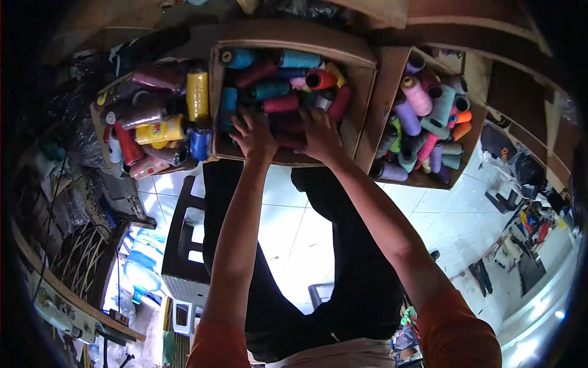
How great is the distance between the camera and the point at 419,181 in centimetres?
53.1

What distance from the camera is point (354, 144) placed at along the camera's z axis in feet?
1.520

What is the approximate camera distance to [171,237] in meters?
0.531

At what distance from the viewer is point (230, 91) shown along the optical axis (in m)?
0.409

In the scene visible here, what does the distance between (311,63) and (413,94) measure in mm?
243

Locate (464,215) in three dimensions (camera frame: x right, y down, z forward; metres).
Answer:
(2.097, 0.330, 1.660)

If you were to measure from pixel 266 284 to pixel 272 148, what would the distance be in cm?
32.6

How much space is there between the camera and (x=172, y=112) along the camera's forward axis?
27.0 centimetres

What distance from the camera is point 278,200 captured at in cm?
92.3

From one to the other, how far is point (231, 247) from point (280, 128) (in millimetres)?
336

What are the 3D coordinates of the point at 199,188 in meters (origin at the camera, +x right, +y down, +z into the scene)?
(-0.407, -0.003, 0.705)

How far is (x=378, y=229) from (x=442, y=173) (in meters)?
0.505

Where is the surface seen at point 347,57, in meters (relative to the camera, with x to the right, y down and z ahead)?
(0.106, -0.283, 0.322)

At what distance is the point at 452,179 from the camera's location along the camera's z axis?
0.539m

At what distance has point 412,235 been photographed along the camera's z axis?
0.242m

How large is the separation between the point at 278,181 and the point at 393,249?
679mm

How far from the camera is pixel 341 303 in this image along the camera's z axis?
387mm
